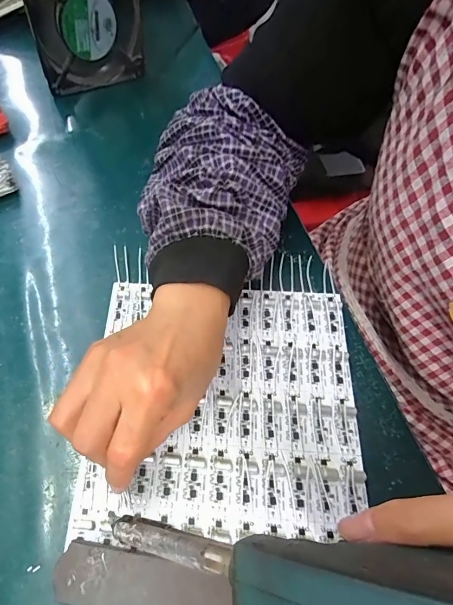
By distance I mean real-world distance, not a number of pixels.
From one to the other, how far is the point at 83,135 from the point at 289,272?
11.64 inches

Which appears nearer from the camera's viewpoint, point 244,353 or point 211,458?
point 211,458

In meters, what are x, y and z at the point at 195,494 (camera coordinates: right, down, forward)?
(-0.022, 0.132, 0.221)

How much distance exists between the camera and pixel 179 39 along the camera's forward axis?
562mm

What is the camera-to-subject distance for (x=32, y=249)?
1.081ft

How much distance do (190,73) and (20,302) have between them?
46.1 centimetres

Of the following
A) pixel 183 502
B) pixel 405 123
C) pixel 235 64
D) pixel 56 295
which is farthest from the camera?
pixel 235 64

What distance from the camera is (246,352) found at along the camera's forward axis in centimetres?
29.1

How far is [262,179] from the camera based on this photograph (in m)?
0.317

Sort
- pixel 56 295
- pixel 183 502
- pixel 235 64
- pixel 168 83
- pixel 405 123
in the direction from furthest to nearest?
1. pixel 168 83
2. pixel 235 64
3. pixel 56 295
4. pixel 405 123
5. pixel 183 502

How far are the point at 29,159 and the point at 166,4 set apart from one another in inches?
13.37

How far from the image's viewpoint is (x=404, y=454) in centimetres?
26.0

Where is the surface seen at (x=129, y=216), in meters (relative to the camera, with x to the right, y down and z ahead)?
(-0.102, -0.079, 0.370)

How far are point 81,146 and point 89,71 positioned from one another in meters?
0.124

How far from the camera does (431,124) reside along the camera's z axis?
0.233 m

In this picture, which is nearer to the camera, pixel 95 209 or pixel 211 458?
pixel 211 458

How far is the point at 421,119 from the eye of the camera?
24.4 cm

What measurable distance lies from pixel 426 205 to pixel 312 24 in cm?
16.1

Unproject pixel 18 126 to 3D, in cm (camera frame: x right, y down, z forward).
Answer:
(-24.9, -19.8, 43.5)

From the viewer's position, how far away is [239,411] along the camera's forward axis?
0.260 m

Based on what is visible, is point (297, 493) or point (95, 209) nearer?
point (297, 493)

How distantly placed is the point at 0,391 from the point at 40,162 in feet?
0.872

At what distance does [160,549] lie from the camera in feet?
0.496
